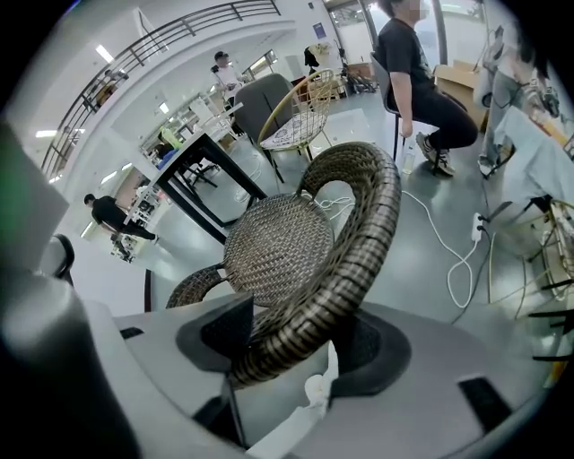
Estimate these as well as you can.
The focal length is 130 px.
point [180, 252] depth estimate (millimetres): 1335
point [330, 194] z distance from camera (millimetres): 939
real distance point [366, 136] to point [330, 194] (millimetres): 829
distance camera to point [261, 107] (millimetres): 630
